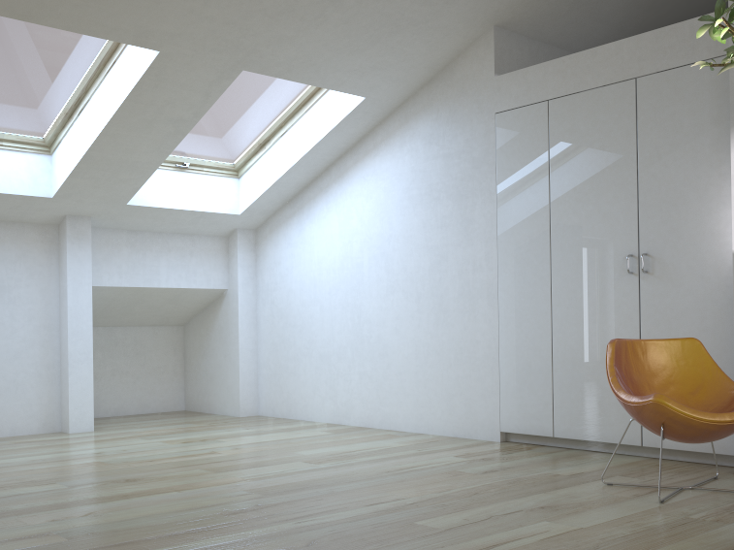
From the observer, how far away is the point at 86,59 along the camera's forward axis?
19.2ft

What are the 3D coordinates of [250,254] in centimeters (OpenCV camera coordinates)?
(-107, -18, 798)

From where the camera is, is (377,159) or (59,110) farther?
(377,159)

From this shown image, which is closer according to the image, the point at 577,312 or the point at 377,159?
the point at 577,312

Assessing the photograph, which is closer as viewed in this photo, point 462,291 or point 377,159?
point 462,291

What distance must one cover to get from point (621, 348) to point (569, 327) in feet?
3.69

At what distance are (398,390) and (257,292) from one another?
80.5 inches

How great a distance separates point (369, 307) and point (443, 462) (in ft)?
6.82

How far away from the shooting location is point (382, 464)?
4.95 metres

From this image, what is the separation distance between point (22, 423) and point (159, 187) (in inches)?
84.7

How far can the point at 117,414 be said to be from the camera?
26.6 feet

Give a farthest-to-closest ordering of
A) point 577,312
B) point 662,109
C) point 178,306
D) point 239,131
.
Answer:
point 178,306 → point 239,131 → point 577,312 → point 662,109

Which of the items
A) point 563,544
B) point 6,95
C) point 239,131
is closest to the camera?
point 563,544

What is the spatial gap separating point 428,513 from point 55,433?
4230mm

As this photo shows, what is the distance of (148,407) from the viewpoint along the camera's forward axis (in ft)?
27.3

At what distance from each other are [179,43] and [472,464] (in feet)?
10.0

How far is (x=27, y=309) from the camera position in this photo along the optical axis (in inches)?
268

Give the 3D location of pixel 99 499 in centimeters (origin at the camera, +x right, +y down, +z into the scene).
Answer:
(-127, 107, 408)

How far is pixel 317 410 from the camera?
729cm

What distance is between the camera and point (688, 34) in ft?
15.9

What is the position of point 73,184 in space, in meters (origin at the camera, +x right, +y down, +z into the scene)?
(-2.17, -0.66, 6.51)

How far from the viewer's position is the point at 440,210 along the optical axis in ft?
20.6

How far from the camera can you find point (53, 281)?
22.8ft
